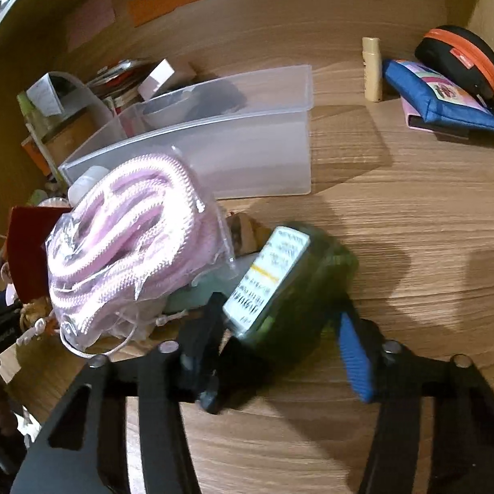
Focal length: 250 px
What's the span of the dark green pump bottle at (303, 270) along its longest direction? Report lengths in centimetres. I'd guess 5.4 centimetres.
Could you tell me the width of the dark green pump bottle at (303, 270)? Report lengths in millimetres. About 37 millimetres, judging by the image.
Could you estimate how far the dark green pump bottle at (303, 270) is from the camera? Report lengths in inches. Close to 3.6 inches.
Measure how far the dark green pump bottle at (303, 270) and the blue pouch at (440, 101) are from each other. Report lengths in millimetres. Somewhere around 224 millimetres.
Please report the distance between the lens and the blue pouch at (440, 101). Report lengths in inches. Looks like 7.0 inches.
